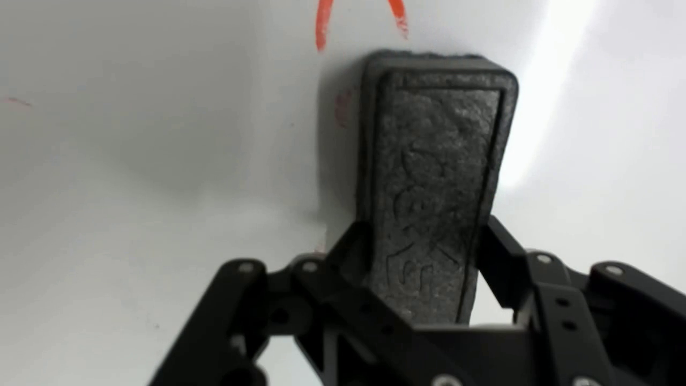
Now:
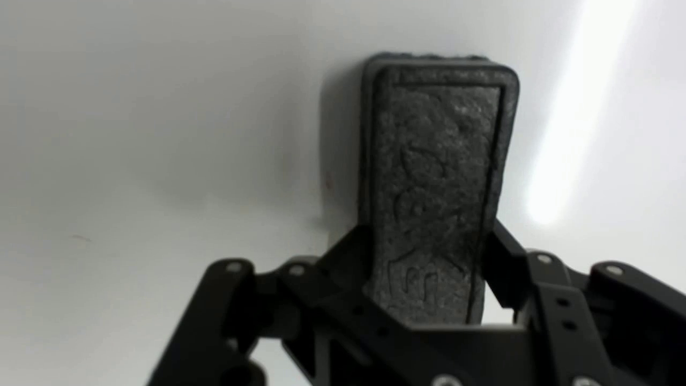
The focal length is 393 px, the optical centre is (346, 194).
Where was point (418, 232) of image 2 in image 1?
moved
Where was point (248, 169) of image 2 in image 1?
[222, 20]
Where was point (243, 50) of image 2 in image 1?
out of view
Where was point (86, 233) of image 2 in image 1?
[24, 95]
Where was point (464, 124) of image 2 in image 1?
moved
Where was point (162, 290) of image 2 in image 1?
[120, 172]
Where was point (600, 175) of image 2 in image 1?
[608, 50]
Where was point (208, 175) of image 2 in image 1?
[173, 25]
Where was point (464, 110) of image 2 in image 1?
moved
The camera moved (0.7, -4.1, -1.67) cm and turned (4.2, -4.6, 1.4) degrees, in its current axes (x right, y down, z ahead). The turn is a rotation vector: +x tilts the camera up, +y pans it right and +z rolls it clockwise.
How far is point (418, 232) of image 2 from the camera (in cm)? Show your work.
Same point in image 1: it moved, so can't triangulate
Depth: about 14.7 cm
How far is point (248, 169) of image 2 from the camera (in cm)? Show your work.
Same point in image 1: (222, 20)
Lens distortion: small
Corrected for the turn = (222, 20) rotated by (-4.2, 4.6, -1.4) degrees = (255, 59)
Shift in y = 59 - 169 = -110 px
Pixels from centre = 59 - 194 = -135 px
Depth = (focal length * move down - pixels from centre * move ahead) / shift = (393 * (-4.1) - (-135) * (-1.67)) / (-110) = (-1611.3 - 225.45) / (-110) = -1836.75 / (-110) = 16.7 cm
